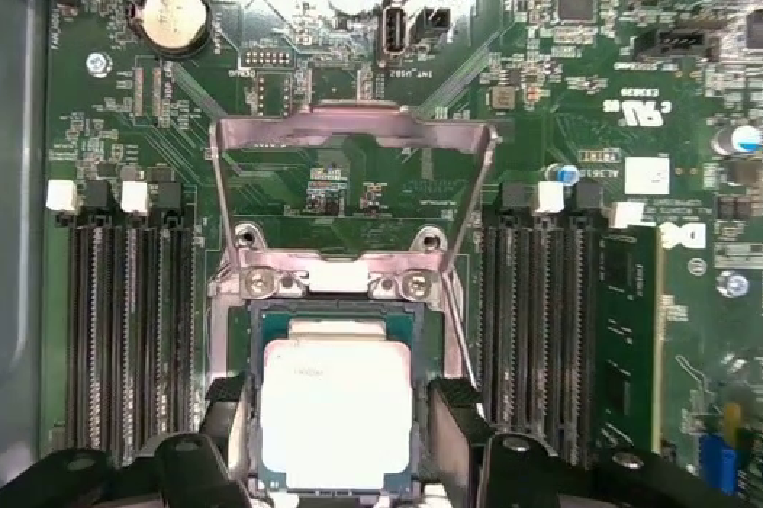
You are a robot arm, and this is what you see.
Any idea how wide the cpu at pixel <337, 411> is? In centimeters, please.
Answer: Around 4.3 centimeters
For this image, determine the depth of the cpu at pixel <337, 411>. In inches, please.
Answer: Around 6.2 inches
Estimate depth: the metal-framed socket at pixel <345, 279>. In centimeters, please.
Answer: Around 17.0 centimeters
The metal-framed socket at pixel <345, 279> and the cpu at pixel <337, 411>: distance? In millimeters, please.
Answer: Around 37 millimeters
